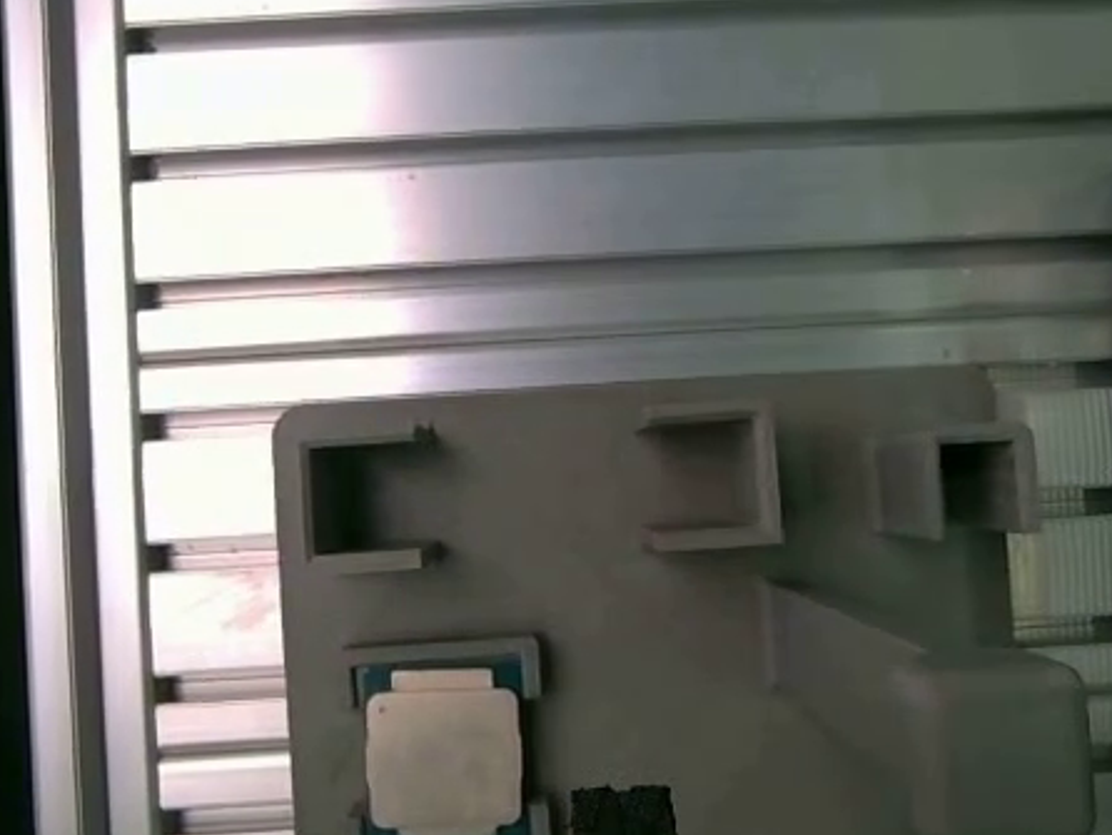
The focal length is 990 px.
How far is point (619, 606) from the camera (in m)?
0.293
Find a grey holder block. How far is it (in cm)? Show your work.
Location: (968, 477)
Edges: (874, 488), (1036, 475)
Span in the image = √((1036 - 874)² + (488 - 475)²) = 163 px
Physical span ≈ 4.4 cm
Distance from the camera = focal length × physical span / span in the image = 990 × 4.4 / 163 = 26.7 cm
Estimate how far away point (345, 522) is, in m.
0.284
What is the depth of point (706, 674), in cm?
29.3
